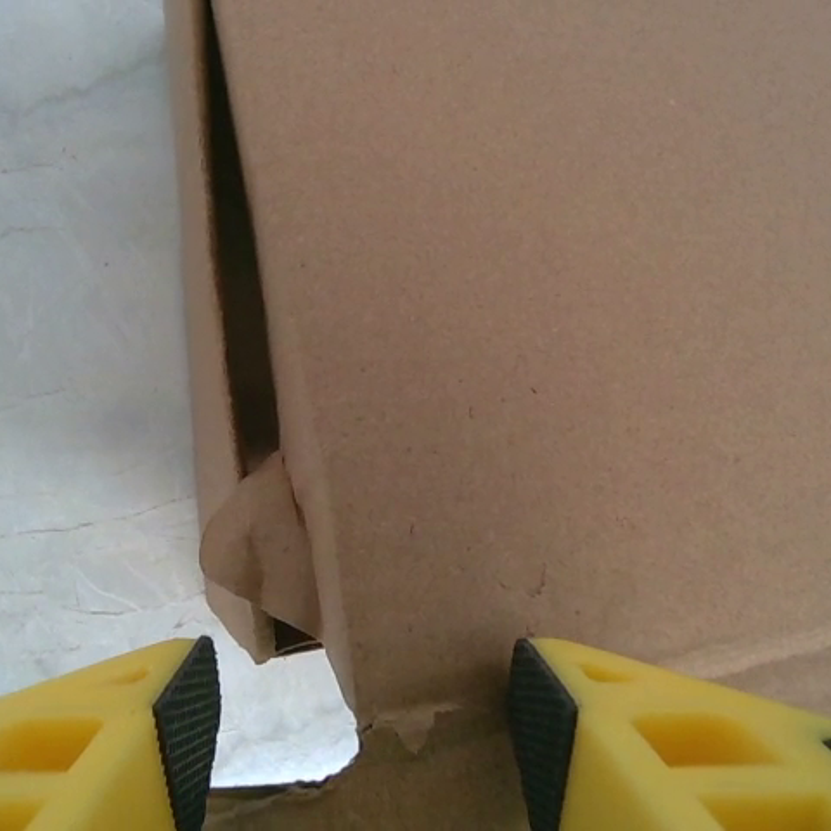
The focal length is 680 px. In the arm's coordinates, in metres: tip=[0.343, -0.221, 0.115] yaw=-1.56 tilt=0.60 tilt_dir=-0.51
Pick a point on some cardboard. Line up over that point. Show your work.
Cardboard: at (553, 298)
Where the gripper would land: (353, 666)
Error right in the image ≈ 0.039 m
Error up in the image ≈ 0.058 m
Image right, in the arm's axes = (cos(yaw), sin(yaw)) = (cos(-1.56), sin(-1.56)) = (0.011, -1.000)
Image up, in the arm's axes = (-sin(yaw), cos(yaw)) = (1.000, 0.011)
Move = error right × image right + error up × image up = 0.039 × (0.011, -1.000) + 0.058 × (1.000, 0.011) = (0.058, -0.038) m
New position = tip + move = (0.343, -0.221) + (0.058, -0.038) = (0.401, -0.259) m
Length of the move = √(0.058² + (-0.038)²) = 0.069 m
Lined up before the move (within 0.02 m)? 0.069 ≥ 0.02, so no
